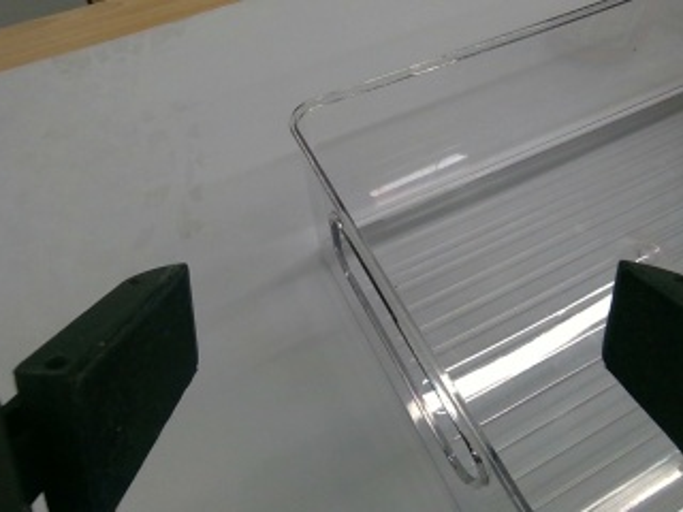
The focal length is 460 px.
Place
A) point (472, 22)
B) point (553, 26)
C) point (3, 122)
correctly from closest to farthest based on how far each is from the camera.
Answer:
point (553, 26) → point (3, 122) → point (472, 22)

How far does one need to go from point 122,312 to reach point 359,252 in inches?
2.78

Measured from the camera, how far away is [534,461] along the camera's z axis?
162mm

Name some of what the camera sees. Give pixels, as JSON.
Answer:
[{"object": "clear tray", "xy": [400, 310]}]

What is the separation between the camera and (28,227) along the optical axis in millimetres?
233

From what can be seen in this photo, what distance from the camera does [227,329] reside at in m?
0.20

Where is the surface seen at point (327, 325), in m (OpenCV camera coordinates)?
(-0.006, 0.029, 0.195)

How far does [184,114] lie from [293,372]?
173mm

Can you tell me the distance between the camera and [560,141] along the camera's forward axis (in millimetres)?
243

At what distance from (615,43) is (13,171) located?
36.4 cm

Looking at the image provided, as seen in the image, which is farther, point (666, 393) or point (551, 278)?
point (551, 278)

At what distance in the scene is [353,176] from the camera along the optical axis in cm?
23.9

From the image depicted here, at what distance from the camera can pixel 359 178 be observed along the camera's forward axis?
238mm

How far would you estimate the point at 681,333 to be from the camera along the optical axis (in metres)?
0.08

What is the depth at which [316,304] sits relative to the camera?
0.658ft

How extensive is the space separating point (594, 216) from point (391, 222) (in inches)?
3.78

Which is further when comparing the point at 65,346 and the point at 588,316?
the point at 588,316

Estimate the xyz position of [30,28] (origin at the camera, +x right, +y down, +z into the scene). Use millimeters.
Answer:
(-244, -179, 363)
